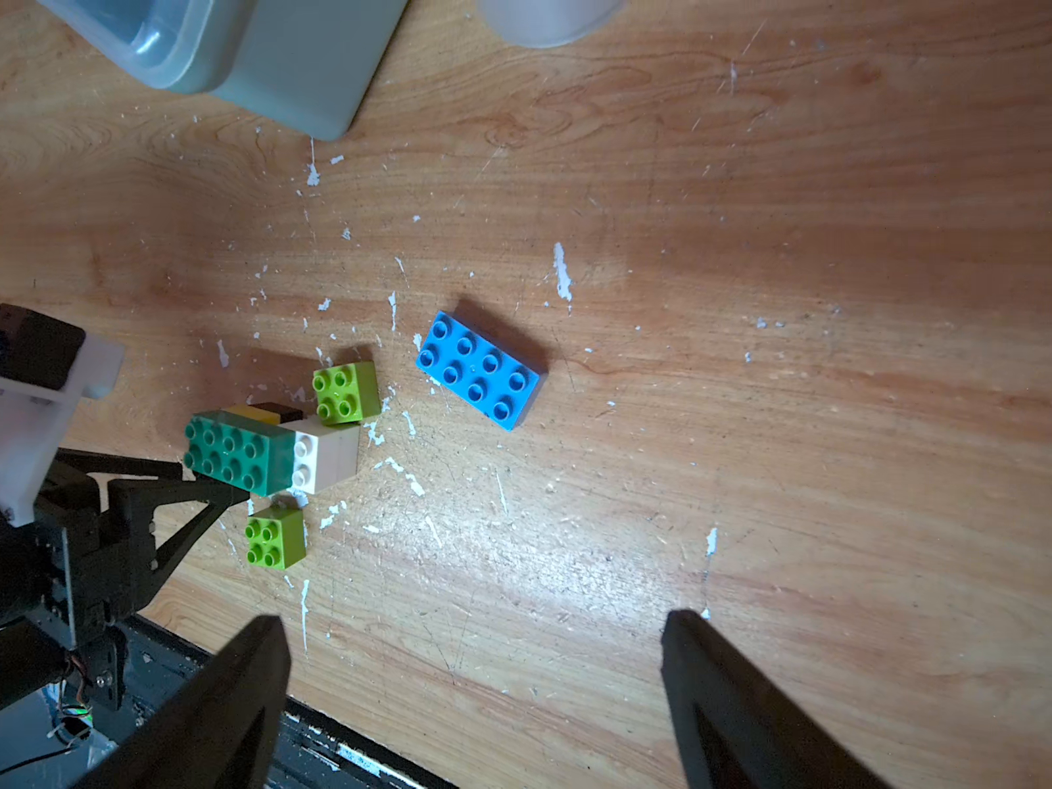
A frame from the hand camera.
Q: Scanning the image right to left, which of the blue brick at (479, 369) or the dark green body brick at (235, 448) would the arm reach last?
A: the dark green body brick
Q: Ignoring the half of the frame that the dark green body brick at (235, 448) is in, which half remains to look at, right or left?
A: right
